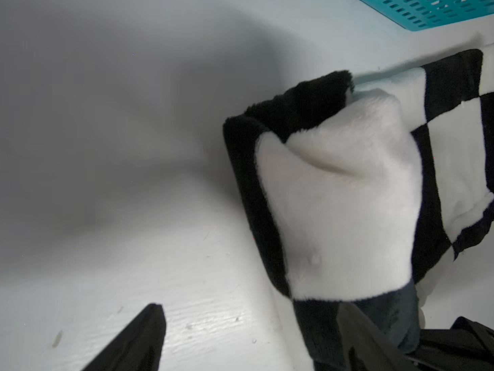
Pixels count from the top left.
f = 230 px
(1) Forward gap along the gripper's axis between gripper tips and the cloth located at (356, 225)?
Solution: 2.4 centimeters.
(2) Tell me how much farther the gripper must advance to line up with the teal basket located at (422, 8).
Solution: 20.6 centimeters.
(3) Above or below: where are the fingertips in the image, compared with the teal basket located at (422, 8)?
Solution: Below.
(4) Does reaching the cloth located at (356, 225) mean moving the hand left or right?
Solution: Right.
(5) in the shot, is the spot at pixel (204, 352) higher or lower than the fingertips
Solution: Lower.
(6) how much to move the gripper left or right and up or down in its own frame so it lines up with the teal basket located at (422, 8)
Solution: 16.3 centimeters to the right, then 13.2 centimeters up.
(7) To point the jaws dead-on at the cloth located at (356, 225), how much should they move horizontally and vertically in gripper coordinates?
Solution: 4.7 centimeters to the right, then 2.5 centimeters up.
